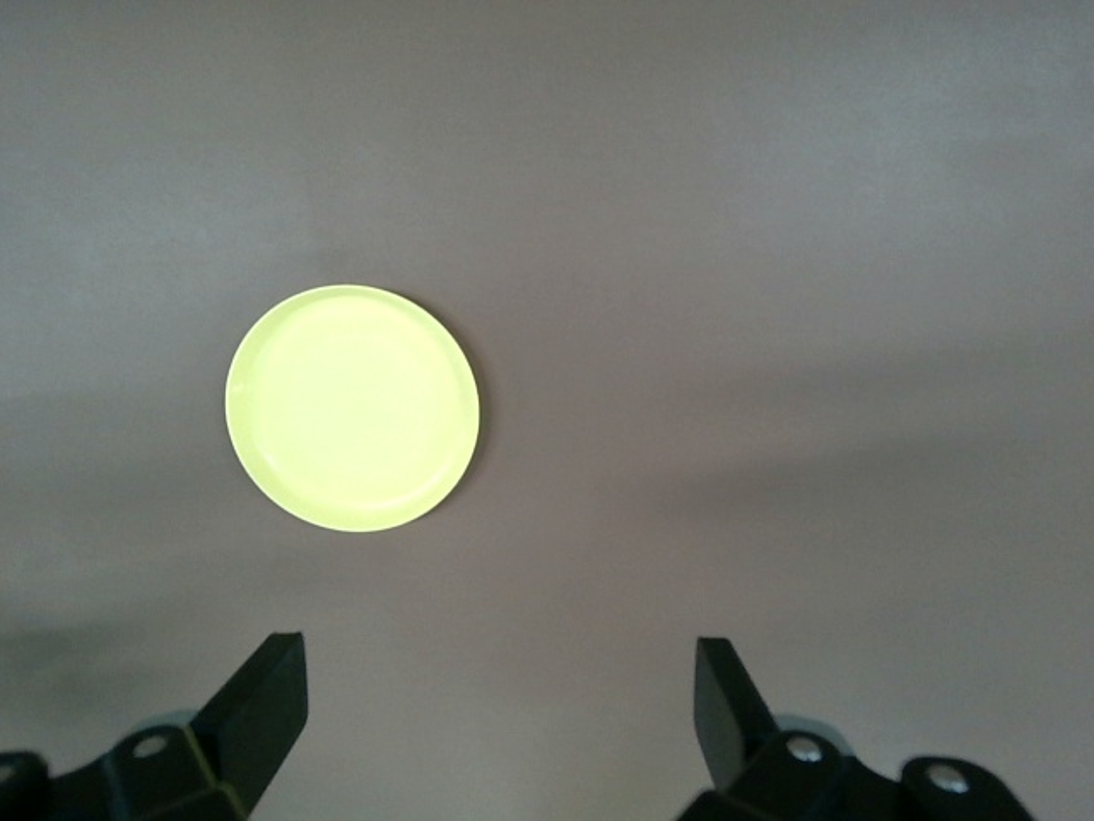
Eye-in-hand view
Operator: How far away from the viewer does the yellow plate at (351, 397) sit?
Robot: 50 cm
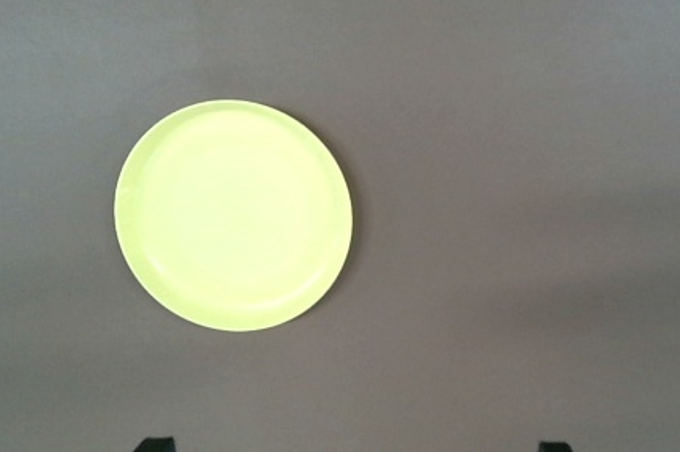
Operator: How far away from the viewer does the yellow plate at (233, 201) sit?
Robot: 49 cm
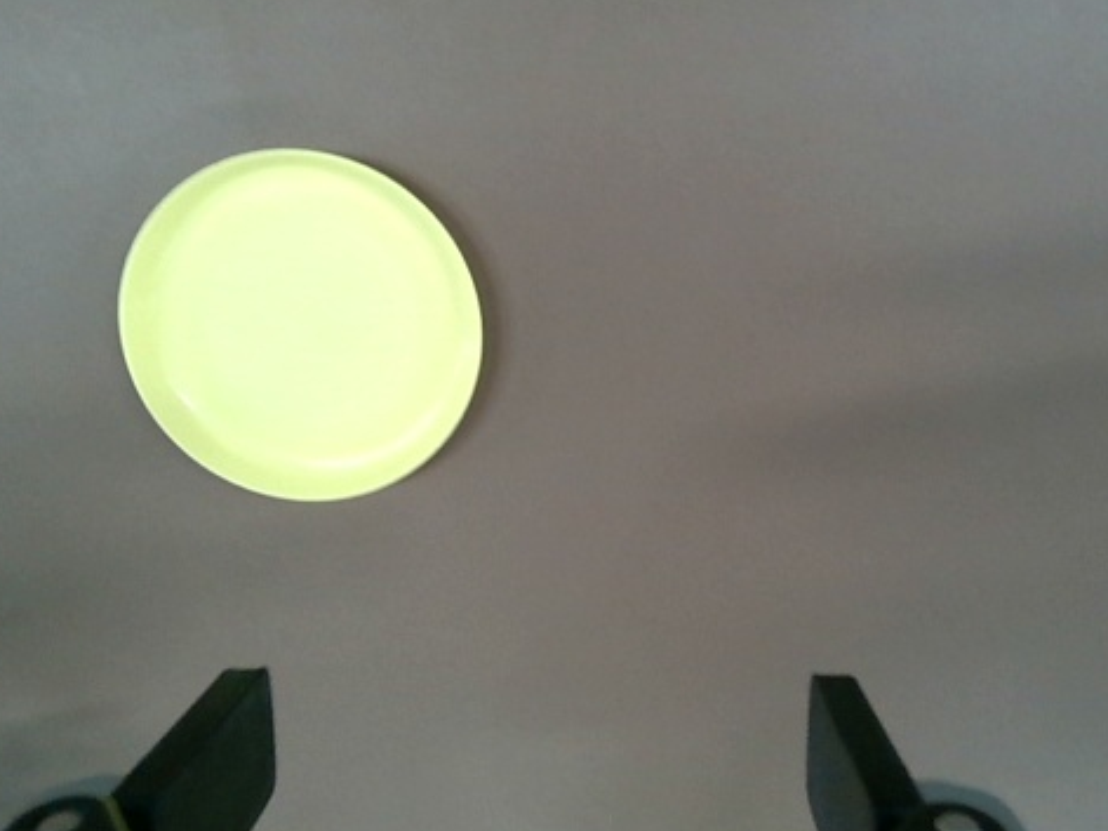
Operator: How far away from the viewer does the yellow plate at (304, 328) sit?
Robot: 48 cm
